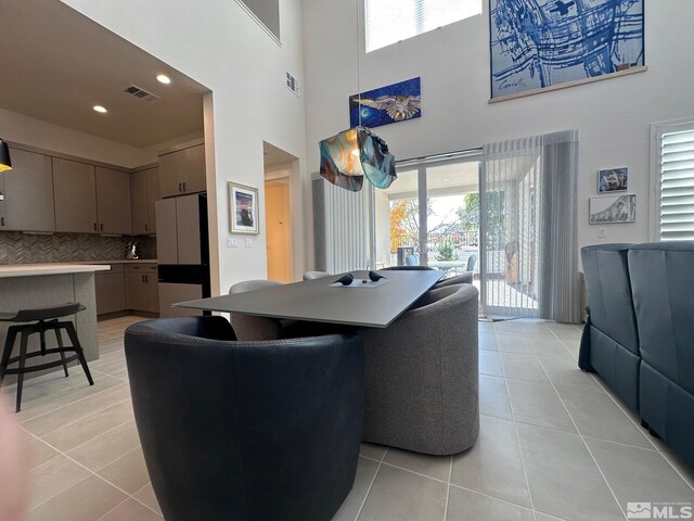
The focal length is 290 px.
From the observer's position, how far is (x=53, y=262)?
13.7 ft

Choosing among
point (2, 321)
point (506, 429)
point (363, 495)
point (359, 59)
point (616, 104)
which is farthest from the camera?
point (359, 59)

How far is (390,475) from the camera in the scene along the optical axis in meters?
1.24

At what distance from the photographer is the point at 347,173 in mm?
2330

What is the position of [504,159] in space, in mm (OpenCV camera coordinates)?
(2066, -1328, 3781)

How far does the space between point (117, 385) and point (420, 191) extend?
4104 mm

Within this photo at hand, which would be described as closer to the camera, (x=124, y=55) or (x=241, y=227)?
(x=124, y=55)

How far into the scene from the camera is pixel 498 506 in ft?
3.54

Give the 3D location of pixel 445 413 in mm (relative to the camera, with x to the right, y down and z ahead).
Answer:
(441, 685, 1298)

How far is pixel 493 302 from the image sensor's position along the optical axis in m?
3.91

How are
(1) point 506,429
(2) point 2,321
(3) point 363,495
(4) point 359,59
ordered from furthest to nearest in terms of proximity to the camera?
(4) point 359,59 → (2) point 2,321 → (1) point 506,429 → (3) point 363,495

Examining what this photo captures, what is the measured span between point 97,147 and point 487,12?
6103 mm

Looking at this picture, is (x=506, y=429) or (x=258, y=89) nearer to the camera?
(x=506, y=429)

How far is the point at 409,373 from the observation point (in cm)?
132

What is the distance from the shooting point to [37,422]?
171 centimetres

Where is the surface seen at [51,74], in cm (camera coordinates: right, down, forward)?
(-301, -189, 294)

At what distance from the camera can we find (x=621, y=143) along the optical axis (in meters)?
3.34

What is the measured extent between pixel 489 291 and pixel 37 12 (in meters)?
5.11

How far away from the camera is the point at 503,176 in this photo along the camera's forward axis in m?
3.78

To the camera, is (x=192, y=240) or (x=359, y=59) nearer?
(x=192, y=240)

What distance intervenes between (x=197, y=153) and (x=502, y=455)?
4.27m

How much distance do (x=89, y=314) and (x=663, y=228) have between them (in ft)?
19.7

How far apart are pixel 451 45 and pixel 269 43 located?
2.61m
